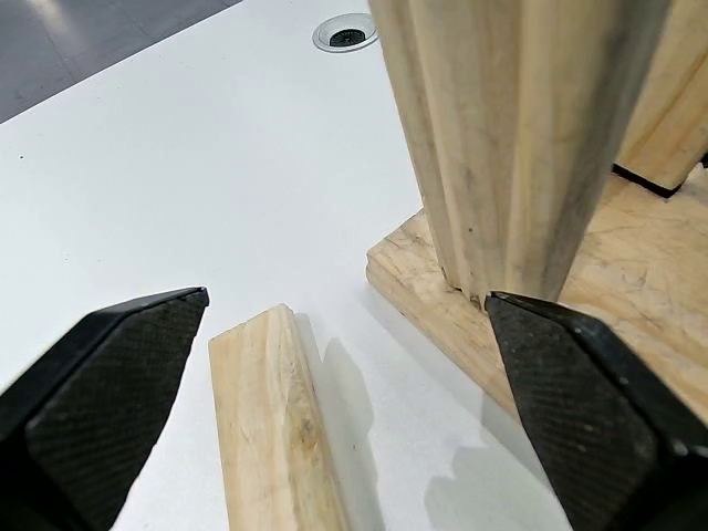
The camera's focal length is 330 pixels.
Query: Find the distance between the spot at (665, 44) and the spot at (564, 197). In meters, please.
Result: around 0.087 m
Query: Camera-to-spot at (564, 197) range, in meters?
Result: around 0.074 m
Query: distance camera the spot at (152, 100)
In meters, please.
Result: around 0.289 m
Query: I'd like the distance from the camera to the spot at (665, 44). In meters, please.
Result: around 0.106 m
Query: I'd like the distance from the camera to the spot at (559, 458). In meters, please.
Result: around 0.067 m
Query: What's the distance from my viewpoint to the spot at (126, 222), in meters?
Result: around 0.223 m
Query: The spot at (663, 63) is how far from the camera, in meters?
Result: around 0.111 m
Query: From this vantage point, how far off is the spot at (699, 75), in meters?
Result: around 0.108 m
